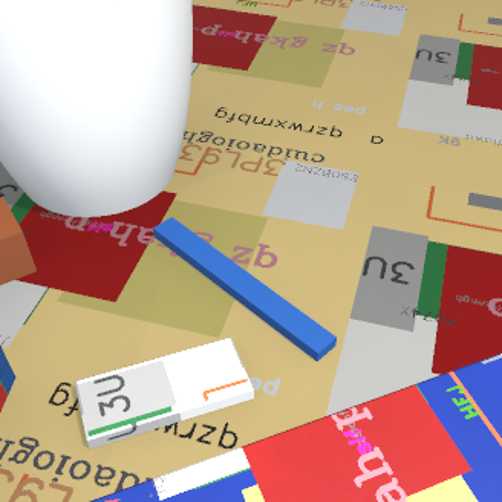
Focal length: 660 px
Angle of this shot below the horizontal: 44°
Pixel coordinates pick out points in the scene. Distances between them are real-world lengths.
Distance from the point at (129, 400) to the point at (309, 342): 6.5 cm
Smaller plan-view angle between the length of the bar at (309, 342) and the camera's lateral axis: 45°
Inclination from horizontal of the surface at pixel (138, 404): 0°
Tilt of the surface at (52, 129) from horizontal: 83°
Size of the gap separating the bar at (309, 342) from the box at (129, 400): 1.7 cm
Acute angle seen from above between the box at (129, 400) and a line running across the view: 19°
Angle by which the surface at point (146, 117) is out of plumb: 7°
